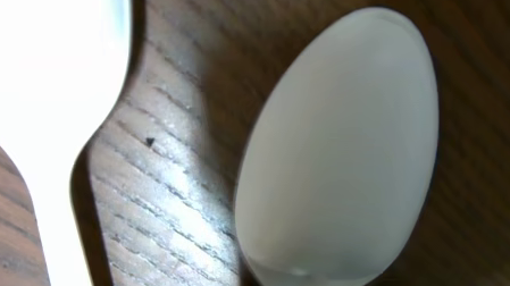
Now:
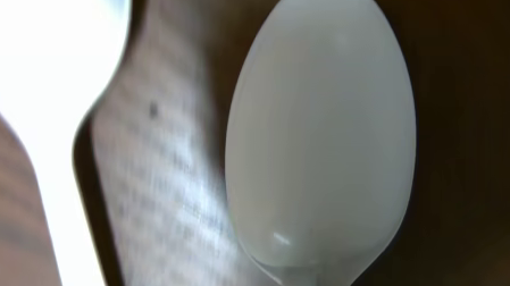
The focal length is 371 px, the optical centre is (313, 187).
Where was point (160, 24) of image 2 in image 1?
[158, 61]
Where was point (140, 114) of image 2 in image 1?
[136, 145]
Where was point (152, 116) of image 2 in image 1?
[149, 148]
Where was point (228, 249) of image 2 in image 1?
[221, 274]
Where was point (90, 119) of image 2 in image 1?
[87, 149]
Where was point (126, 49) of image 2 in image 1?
[124, 84]
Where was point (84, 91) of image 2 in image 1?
[82, 123]
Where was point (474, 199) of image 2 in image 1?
[463, 230]
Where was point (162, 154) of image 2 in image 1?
[158, 184]
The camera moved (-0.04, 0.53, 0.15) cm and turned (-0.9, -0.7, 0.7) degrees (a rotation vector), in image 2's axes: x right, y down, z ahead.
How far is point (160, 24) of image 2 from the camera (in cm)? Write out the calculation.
Match in image 1: (158, 61)
Lens distortion: small
With the camera's turn undone = (158, 61) rotated by (0.9, 0.7, -0.7) degrees = (161, 57)
Disparity in y = 57 − 24 = 33 px
Pixels from centre = 57 − 187 = -130 px
Depth = (focal length × move down − pixels from centre × move ahead) ÷ disparity = (371 × 0.53 − (-130) × 0.15) ÷ 33 = (196.63 − (-19.5)) ÷ 33 = 216.13 ÷ 33 = 6.5 cm
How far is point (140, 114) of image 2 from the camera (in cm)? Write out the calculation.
Match in image 1: (136, 145)
Lens distortion: small
With the camera's turn undone = (136, 145) rotated by (0.9, 0.7, -0.7) degrees = (141, 141)
Disparity in y = 141 − 114 = 27 px
Pixels from centre = 141 − 187 = -46 px
Depth = (focal length × move down − pixels from centre × move ahead) ÷ disparity = (371 × 0.53 − (-46) × 0.15) ÷ 27 = (196.63 − (-6.9)) ÷ 27 = 203.53 ÷ 27 = 7.5 cm
